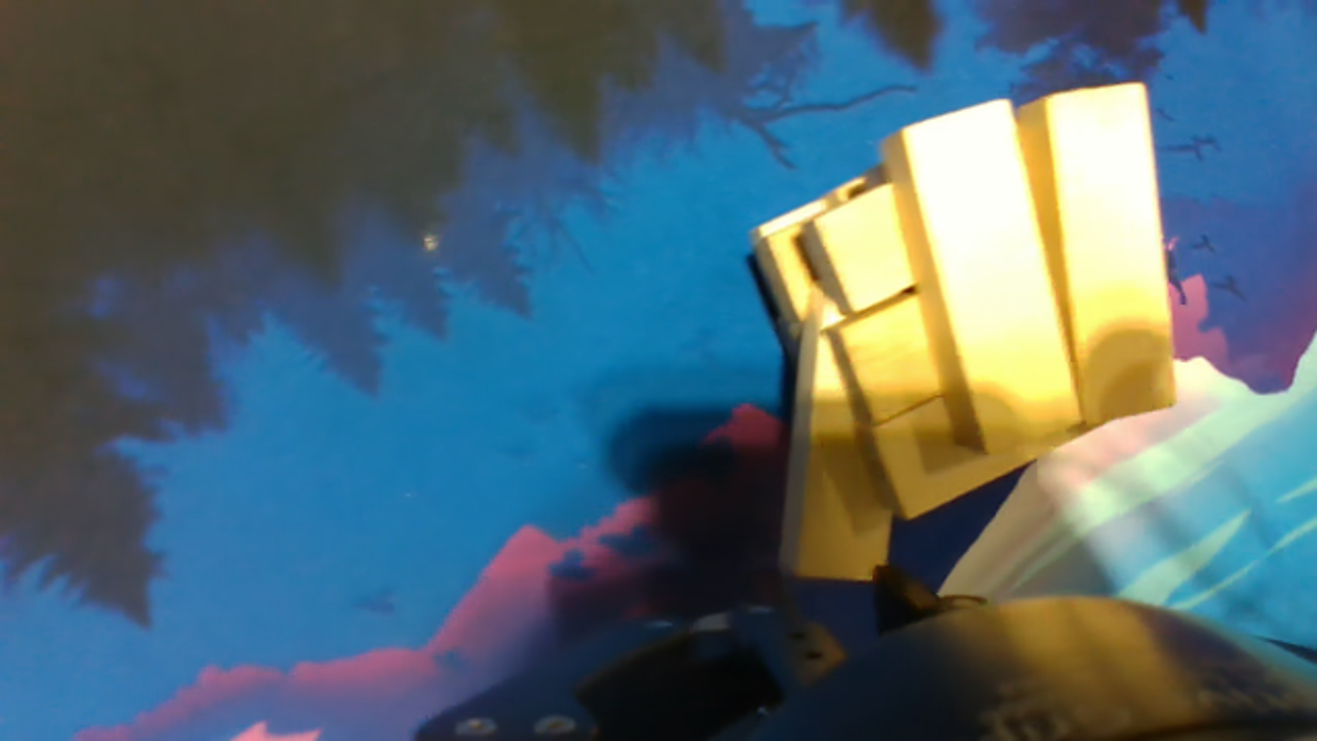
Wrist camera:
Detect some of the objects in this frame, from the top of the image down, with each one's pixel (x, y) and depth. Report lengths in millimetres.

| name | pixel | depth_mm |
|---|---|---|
| yellow wooden block | [1089, 153] | 212 |
| yellow wooden block | [970, 225] | 208 |
| yellow wooden block | [857, 252] | 217 |
| yellow wooden block | [885, 355] | 220 |
| yellow wooden block | [922, 462] | 223 |
| yellow wooden block | [838, 515] | 235 |

